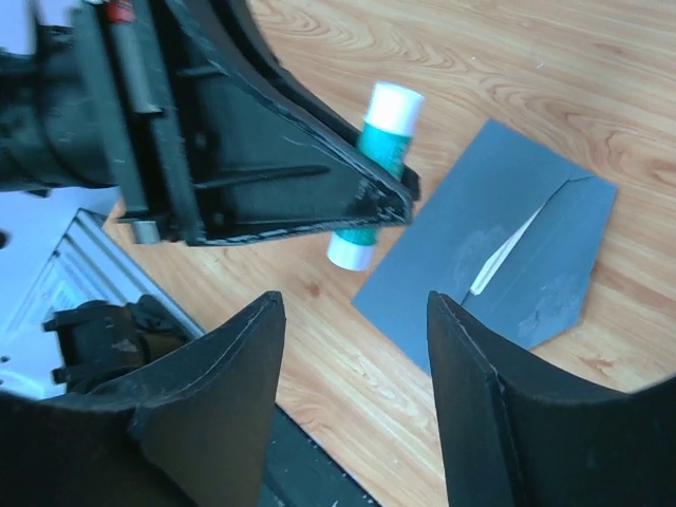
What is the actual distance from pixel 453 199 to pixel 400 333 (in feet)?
0.438

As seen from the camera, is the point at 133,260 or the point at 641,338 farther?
the point at 133,260

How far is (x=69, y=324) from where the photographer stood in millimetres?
401

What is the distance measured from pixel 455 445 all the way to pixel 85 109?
0.167 metres

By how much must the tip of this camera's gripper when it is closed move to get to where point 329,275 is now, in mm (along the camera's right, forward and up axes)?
(-8, 315, -5)

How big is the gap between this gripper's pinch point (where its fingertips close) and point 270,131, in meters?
0.068

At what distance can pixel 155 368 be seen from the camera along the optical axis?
3.47 inches

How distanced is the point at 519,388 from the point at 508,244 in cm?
33.8

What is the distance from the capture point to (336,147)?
0.533 feet

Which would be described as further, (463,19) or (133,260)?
(133,260)

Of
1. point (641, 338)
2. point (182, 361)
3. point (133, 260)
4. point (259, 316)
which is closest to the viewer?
point (182, 361)

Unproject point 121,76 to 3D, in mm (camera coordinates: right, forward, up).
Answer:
(-73, 156, 60)

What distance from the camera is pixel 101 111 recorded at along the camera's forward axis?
0.156 meters

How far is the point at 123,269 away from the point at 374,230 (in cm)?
51.9

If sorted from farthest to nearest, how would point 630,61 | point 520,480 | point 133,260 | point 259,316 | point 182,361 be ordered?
1. point 133,260
2. point 630,61
3. point 259,316
4. point 182,361
5. point 520,480

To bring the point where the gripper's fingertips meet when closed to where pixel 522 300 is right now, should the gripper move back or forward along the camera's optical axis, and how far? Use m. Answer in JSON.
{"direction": "forward", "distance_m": 0.220}

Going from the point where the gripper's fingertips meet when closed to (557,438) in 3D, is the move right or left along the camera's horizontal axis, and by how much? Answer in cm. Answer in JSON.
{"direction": "right", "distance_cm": 2.6}

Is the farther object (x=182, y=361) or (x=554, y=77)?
(x=554, y=77)

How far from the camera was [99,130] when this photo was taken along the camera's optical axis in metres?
0.169

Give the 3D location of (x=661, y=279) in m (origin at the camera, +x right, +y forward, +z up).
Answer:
(0.245, 0.331, -0.020)

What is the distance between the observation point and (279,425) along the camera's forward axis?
1.480 feet

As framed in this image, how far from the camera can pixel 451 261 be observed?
40.7 centimetres

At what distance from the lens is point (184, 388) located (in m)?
0.076

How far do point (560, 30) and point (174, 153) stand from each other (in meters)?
0.396

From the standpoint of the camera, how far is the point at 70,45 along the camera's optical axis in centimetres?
17.4

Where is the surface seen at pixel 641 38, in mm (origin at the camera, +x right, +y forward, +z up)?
(258, 371, 183)

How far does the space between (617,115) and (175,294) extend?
0.498 m
